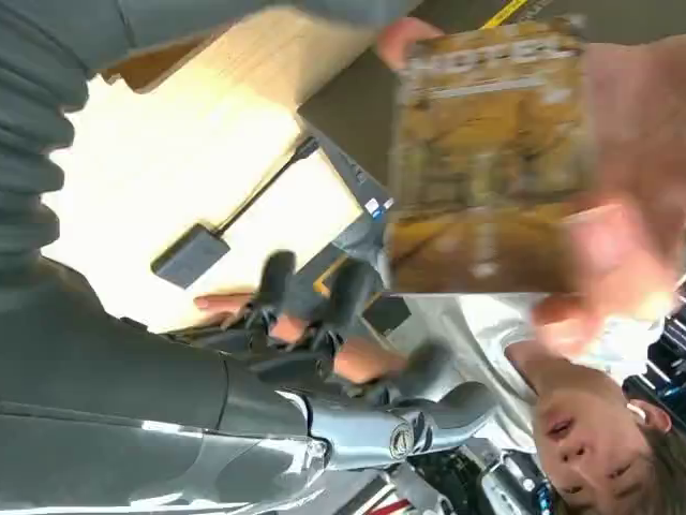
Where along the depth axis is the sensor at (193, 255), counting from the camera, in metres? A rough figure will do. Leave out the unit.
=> 0.49
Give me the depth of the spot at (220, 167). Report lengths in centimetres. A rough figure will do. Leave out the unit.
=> 46
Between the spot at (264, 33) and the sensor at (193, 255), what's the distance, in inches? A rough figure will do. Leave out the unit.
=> 9
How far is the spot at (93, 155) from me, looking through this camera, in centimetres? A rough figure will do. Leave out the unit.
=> 38
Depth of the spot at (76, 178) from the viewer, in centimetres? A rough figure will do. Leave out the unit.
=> 38
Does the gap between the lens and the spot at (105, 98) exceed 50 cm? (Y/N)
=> N
